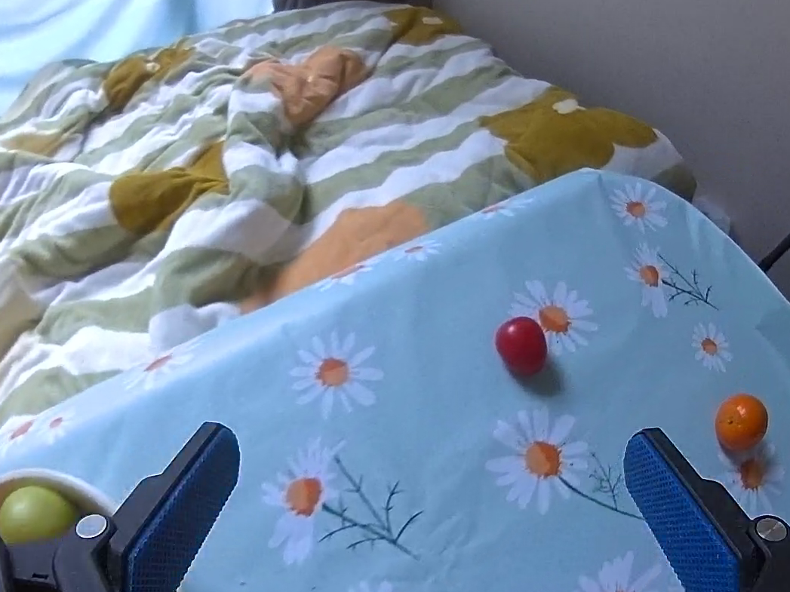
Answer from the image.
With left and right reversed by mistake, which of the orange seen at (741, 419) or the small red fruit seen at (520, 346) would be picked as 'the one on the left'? the orange
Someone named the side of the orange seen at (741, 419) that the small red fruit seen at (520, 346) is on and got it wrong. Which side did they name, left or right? right
